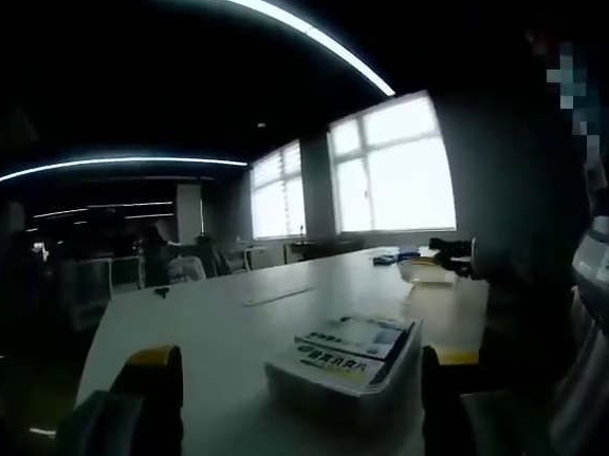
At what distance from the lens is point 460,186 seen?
1.96 meters

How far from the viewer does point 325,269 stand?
1.16m

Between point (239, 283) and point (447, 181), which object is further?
point (447, 181)

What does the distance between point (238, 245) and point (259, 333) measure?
128.64 inches

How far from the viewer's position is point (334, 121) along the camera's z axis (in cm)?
320.2

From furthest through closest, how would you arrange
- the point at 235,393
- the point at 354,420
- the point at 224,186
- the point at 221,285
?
the point at 224,186 → the point at 221,285 → the point at 235,393 → the point at 354,420

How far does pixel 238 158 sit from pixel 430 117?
3919 mm

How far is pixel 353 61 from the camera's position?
1.65 metres

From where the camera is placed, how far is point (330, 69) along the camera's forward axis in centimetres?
229.4

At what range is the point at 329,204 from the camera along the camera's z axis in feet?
10.97

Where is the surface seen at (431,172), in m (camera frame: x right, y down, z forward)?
(1.445, -0.660, 2.223)

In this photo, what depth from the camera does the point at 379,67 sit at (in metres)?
2.04

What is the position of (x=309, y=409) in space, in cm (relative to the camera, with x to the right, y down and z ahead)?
(0.4, 19.4, 18.4)

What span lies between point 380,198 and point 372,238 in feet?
1.71

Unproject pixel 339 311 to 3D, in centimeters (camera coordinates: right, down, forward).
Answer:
(8.7, 20.5, 51.9)

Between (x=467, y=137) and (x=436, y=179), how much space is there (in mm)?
651

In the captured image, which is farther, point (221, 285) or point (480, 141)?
point (480, 141)

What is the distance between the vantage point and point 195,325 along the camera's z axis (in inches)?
18.23

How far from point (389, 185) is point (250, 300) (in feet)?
8.10

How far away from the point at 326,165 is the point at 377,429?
3425mm

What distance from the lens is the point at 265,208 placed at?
4.54 metres

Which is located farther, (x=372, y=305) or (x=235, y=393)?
(x=372, y=305)

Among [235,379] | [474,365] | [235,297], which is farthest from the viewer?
[235,297]
